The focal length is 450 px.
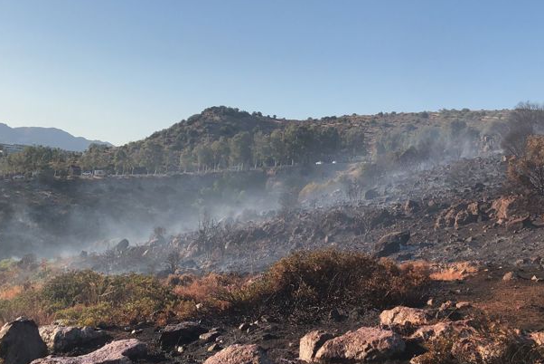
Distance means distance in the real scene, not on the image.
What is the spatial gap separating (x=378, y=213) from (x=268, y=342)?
20152mm

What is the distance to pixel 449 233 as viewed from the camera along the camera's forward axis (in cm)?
1916

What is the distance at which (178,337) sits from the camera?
614cm

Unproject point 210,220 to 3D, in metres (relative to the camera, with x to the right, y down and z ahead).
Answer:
(-5.20, 3.23, 37.26)

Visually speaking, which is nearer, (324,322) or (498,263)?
(324,322)

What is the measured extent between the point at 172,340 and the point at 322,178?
52701 millimetres

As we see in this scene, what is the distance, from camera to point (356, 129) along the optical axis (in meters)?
79.9

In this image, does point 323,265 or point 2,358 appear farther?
point 323,265

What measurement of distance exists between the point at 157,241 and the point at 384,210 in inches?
618

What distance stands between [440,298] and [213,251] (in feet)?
64.1

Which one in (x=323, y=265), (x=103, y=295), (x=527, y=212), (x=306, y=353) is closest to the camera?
(x=306, y=353)

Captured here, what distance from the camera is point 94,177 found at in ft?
186

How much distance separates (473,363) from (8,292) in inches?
468

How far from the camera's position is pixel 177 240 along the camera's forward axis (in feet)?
98.8

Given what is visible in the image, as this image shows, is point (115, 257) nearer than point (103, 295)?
No

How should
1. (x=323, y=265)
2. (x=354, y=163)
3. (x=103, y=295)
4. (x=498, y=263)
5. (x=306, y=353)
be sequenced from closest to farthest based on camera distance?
(x=306, y=353) → (x=323, y=265) → (x=103, y=295) → (x=498, y=263) → (x=354, y=163)

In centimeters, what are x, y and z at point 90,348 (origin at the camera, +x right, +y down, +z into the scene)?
(-253, 232, 599)

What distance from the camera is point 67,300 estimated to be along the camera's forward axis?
985 cm

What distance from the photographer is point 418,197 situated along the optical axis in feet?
95.0

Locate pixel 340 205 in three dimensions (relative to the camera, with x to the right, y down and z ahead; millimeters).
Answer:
(4648, 1649, 31874)

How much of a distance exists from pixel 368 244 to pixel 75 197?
1478 inches

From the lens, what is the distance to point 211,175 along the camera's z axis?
199ft

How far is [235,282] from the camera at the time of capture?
9.22 m
